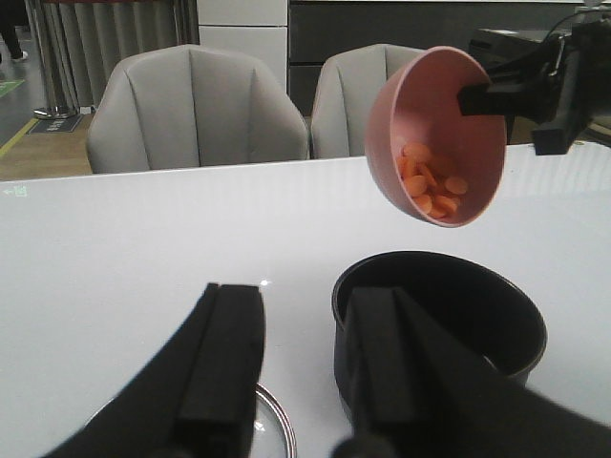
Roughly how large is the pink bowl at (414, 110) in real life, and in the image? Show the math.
Actual size ≈ 13.2 cm
Edges: (412, 215), (465, 54)
Apparent size = √((465 − 412)² + (215 − 54)²) = 169 px
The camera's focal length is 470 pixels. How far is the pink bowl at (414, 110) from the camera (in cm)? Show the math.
Depth = focal length × actual size ÷ apparent size = 470 × 13.2 ÷ 169 = 36.7 cm
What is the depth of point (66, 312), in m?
0.510
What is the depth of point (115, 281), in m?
0.560
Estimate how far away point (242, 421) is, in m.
0.073
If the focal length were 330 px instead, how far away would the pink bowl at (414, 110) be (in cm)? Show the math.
Depth = focal length × actual size ÷ apparent size = 330 × 13.2 ÷ 169 = 25.8 cm
